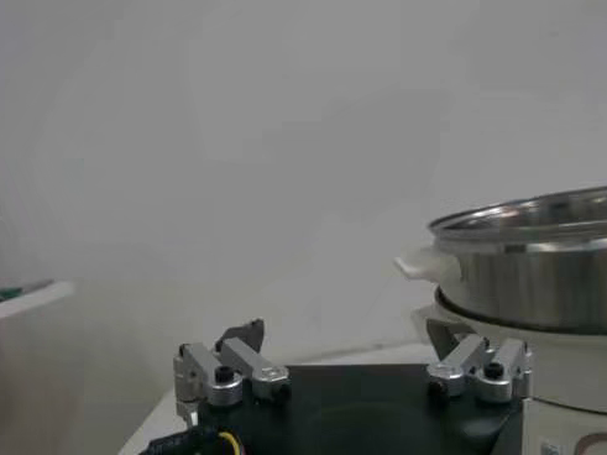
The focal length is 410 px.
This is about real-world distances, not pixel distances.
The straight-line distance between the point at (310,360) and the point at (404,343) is 6.4 in.
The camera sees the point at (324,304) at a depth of 27.1 in.
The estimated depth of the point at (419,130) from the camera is 25.8 in.
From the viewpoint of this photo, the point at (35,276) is 27.7 in away.
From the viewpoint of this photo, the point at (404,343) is 26.8 in away.
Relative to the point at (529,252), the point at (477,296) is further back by 1.8 in.
